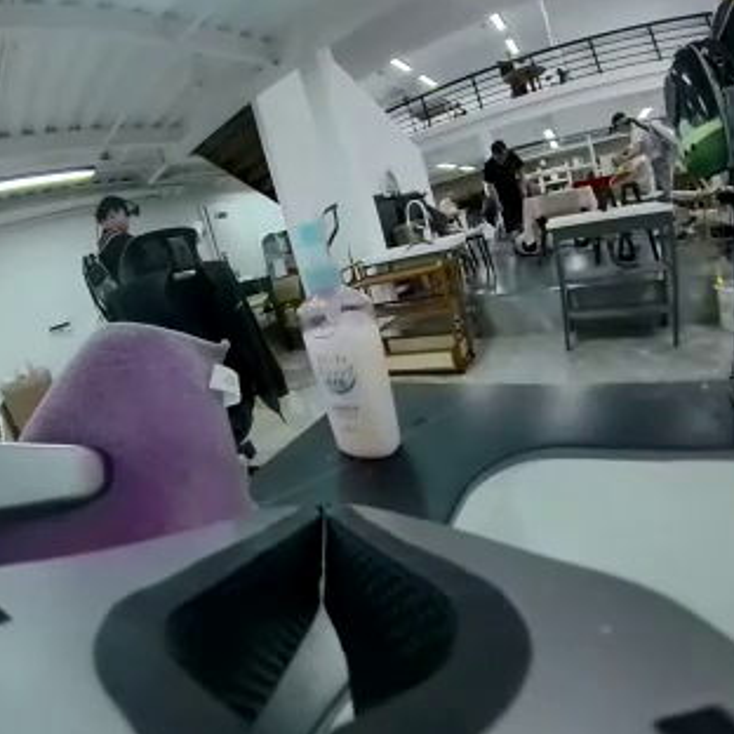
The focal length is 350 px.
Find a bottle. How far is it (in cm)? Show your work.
Location: (344, 342)
Edge pixels: (308, 223), (378, 458)
Apparent size = sqrt((378 - 308)**2 + (458 - 223)**2) = 245 px
True size ~ 19.0 cm
Depth = focal length * true size / apparent size = 350 * 19.0 / 245 = 27.1 cm
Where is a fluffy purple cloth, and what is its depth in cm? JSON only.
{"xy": [135, 396], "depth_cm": 16.1}
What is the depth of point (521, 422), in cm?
28.3
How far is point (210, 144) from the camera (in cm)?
414.2
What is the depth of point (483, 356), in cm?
225.8
